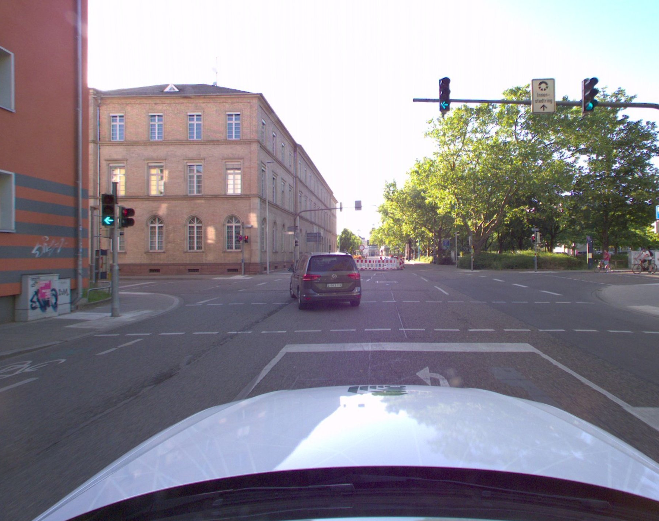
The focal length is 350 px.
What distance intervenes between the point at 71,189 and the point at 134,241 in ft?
64.8

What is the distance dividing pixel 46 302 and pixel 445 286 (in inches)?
525

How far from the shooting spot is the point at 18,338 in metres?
7.78

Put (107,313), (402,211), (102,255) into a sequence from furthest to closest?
1. (402,211)
2. (102,255)
3. (107,313)

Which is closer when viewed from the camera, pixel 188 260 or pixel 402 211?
pixel 188 260

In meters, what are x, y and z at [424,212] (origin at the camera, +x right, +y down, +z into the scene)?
(13.17, -6.54, 47.26)

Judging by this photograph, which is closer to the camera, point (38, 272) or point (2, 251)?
point (2, 251)

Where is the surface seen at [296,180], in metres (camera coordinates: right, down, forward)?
(-3.48, -8.80, 39.96)

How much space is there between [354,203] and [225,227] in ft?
34.4

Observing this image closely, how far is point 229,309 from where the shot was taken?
1070cm

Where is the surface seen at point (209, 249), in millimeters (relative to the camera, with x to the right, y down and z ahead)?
(-8872, -868, 28292)

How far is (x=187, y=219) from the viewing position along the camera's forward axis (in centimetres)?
2855

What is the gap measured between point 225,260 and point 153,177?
8827mm

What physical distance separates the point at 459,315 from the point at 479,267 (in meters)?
26.0

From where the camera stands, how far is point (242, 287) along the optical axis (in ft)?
58.5

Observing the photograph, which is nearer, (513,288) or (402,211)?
(513,288)

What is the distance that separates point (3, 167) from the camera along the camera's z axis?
8.95m

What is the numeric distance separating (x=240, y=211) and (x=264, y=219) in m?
2.47

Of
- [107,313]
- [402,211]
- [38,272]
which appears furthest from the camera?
[402,211]

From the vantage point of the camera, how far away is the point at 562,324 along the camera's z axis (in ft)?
22.7

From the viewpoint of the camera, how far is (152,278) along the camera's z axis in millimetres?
26597

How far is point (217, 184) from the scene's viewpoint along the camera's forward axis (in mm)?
28108

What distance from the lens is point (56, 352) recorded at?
6.66 meters
